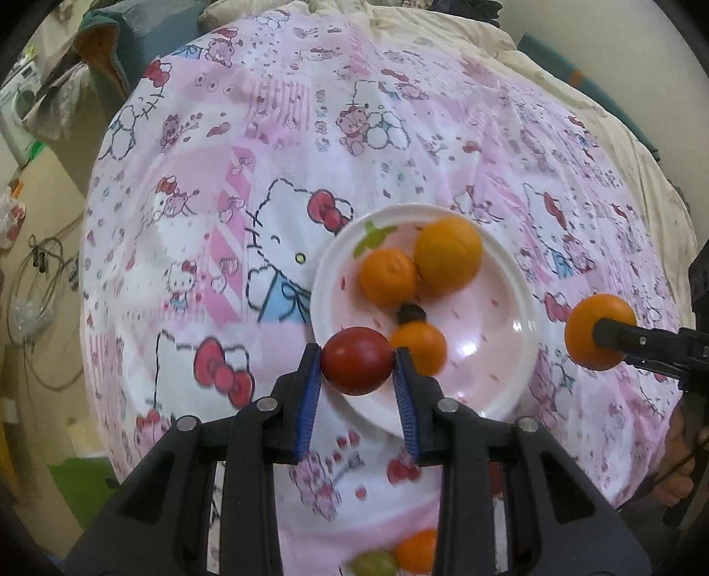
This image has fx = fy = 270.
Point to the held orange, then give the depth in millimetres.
(x=581, y=334), 136 millimetres
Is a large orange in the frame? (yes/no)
Yes
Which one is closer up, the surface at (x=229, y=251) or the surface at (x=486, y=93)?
The surface at (x=229, y=251) is nearer.
